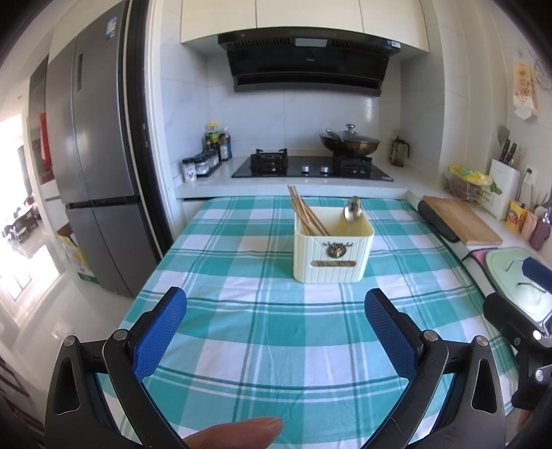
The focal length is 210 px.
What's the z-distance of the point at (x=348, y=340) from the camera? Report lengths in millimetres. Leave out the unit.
322
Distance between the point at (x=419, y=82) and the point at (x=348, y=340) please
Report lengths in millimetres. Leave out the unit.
1290
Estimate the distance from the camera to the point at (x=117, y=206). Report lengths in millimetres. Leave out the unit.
862
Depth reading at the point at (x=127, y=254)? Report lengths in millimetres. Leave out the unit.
1023
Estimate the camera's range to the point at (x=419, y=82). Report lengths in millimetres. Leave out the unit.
763
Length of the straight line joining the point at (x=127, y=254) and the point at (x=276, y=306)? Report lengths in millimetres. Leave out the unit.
1061
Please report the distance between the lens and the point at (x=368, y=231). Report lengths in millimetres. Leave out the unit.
413
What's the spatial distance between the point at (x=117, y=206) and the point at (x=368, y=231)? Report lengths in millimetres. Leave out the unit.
1089
